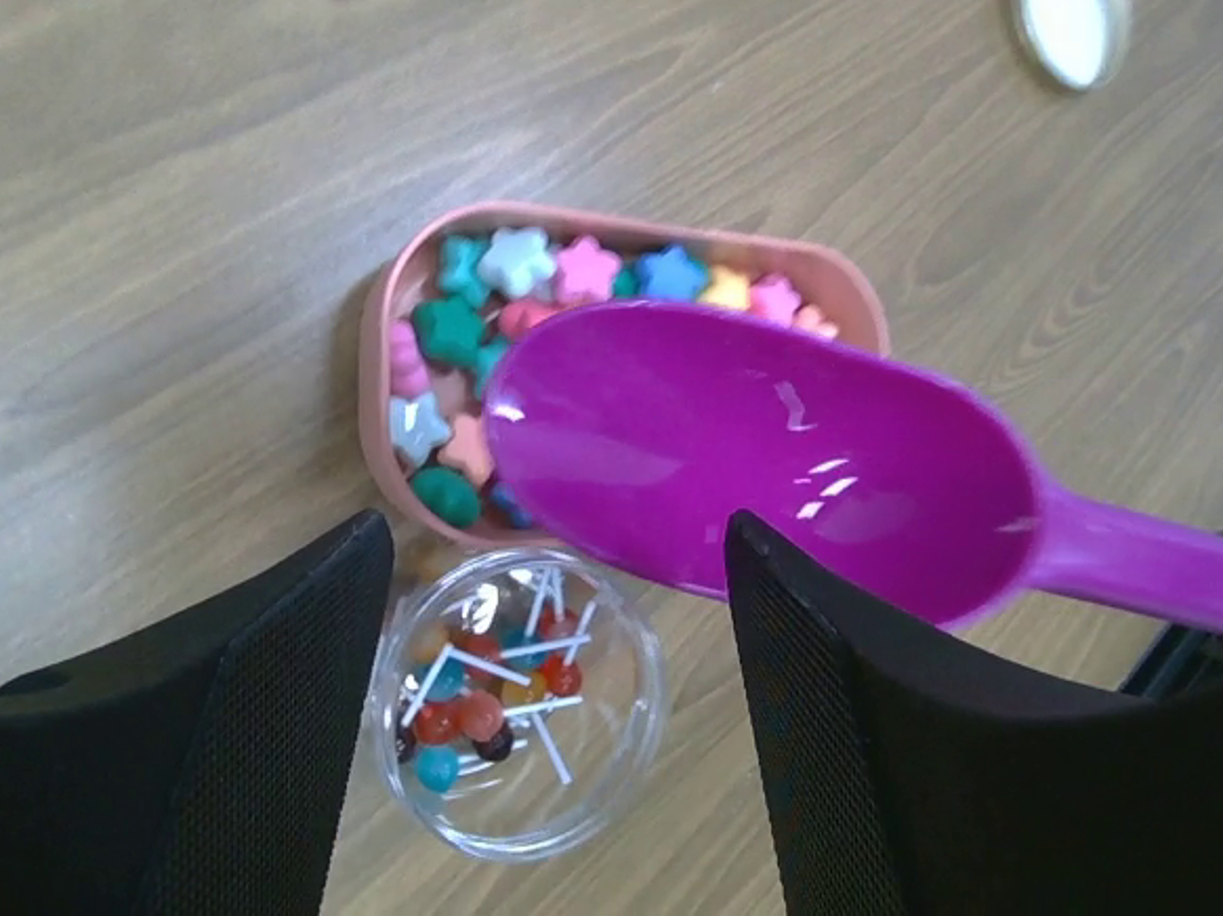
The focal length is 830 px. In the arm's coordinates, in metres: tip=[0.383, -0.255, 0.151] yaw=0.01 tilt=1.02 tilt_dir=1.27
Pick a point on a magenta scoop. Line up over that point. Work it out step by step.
Magenta scoop: at (646, 421)
Going straight down, the gripper lands at: (419, 510)
Error right in the picture ≈ 0.030 m
Error up in the picture ≈ 0.022 m
Picture right, in the arm's axes = (cos(yaw), sin(yaw)) = (cos(0.01), sin(0.01)) = (1.000, 0.010)
Picture up, in the arm's axes = (-sin(yaw), cos(yaw)) = (-0.010, 1.000)
Move = error right · picture right + error up · picture up = 0.030 · (1.000, 0.010) + 0.022 · (-0.010, 1.000) = (0.030, 0.022) m
Goal = tip + move = (0.383, -0.255) + (0.030, 0.022) = (0.413, -0.233) m
Distance to move = √(0.030² + 0.022²) = 0.037 m
Lined up already (within 0.02 m)? 0.037 ≥ 0.02, so no
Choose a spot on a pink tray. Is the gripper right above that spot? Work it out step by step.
Pink tray: at (822, 274)
Going straight down, the gripper lands at: (419, 510)
Error right in the picture ≈ 0.153 m
Error up in the picture ≈ 0.086 m
Picture right, in the arm's axes = (cos(yaw), sin(yaw)) = (cos(0.01), sin(0.01)) = (1.000, 0.010)
Picture up, in the arm's axes = (-sin(yaw), cos(yaw)) = (-0.010, 1.000)
Move = error right · picture right + error up · picture up = 0.153 · (1.000, 0.010) + 0.086 · (-0.010, 1.000) = (0.152, 0.088) m
Goal = tip + move = (0.383, -0.255) + (0.152, 0.088) = (0.535, -0.167) m
Distance to move = √(0.152² + 0.088²) = 0.176 m
Lined up (within 0.02 m)? 0.176 ≥ 0.02, so no
